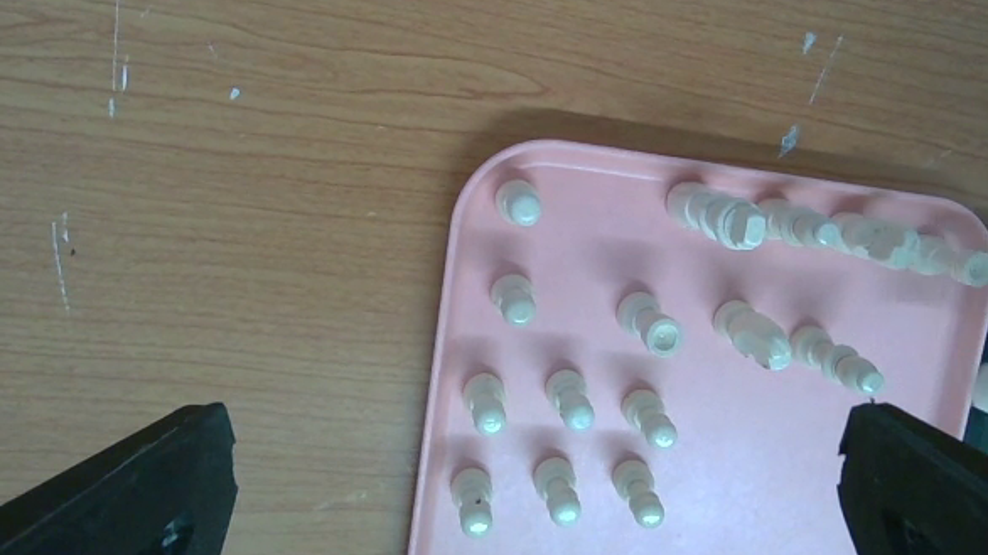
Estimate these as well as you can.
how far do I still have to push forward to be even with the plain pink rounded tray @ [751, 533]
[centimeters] 12.1 cm
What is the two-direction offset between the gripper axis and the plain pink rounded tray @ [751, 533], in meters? 0.090 m right and 0.169 m down
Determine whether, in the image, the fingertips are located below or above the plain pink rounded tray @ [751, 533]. above
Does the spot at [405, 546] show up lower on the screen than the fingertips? yes
